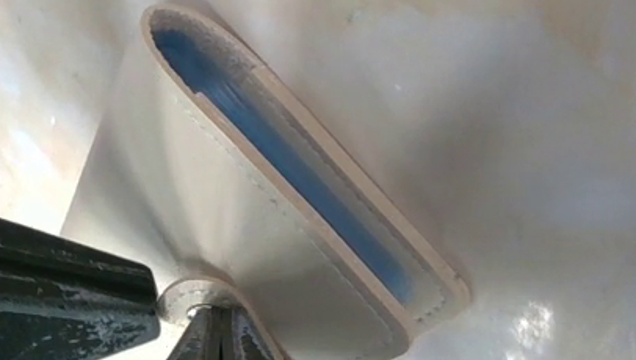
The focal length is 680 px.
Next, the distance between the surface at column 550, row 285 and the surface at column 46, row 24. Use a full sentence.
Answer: The actual distance between the surface at column 550, row 285 and the surface at column 46, row 24 is close to 130 mm.
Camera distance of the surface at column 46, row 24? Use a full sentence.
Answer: The camera depth at the surface at column 46, row 24 is 165 mm.
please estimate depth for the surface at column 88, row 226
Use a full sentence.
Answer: The range from the camera to the surface at column 88, row 226 is 167 mm.
